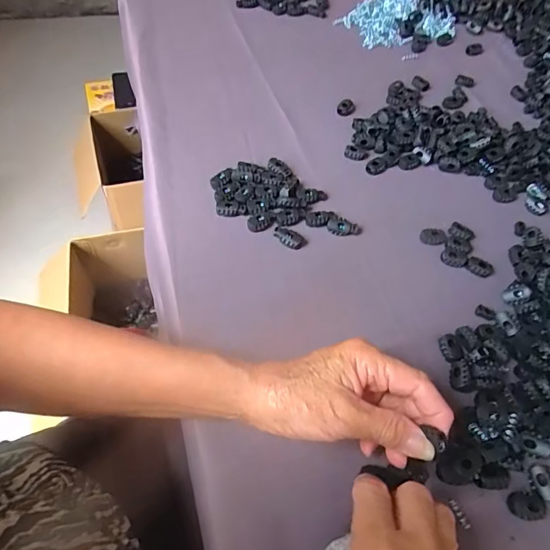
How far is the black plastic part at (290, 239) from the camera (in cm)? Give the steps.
Opposite edges: (274, 229), (304, 246)
Actual size: about 3.2 cm
Apparent size = sqrt((304 - 274)^2 + (246 - 229)^2) = 34 px
Focal length: about 440 px
Distance = focal length * actual size / apparent size = 440 * 3.2 / 34 = 41.4 cm
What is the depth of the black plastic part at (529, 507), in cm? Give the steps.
Opposite edges: (506, 505), (546, 505)
Actual size: about 2.7 cm
Apparent size = 546 - 506 = 40 px
Distance = focal length * actual size / apparent size = 440 * 2.7 / 40 = 29.7 cm
